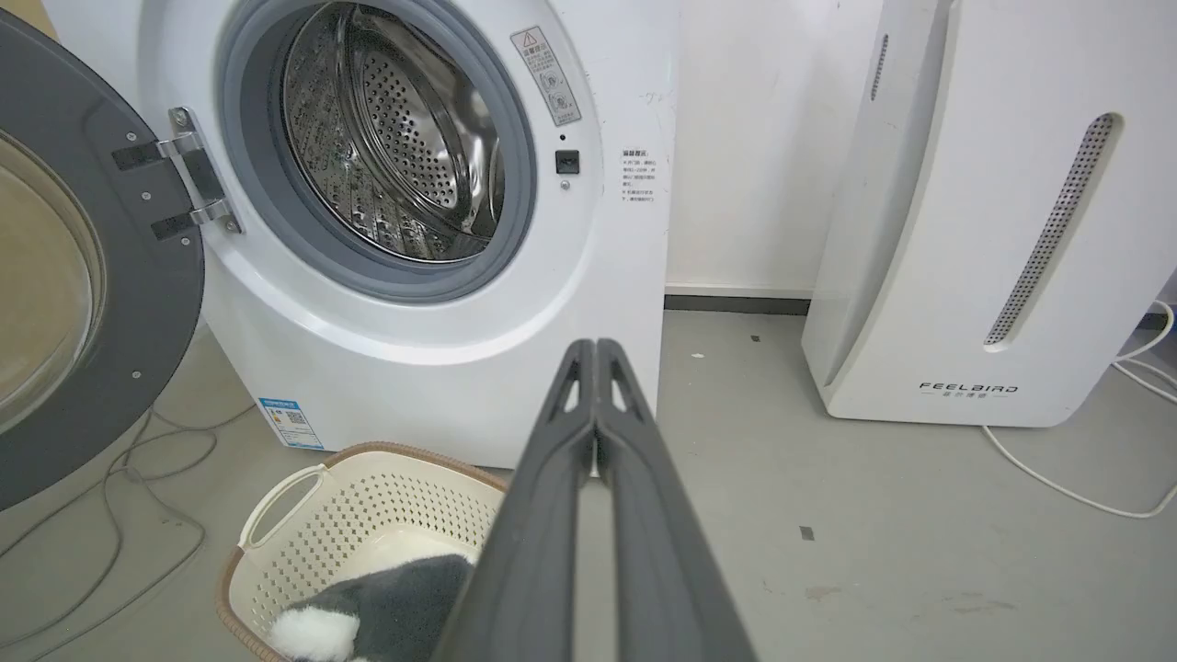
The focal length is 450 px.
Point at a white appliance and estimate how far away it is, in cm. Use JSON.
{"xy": [418, 143], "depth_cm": 77.9}
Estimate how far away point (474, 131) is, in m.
0.782
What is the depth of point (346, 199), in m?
0.653
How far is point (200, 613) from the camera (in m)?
0.549
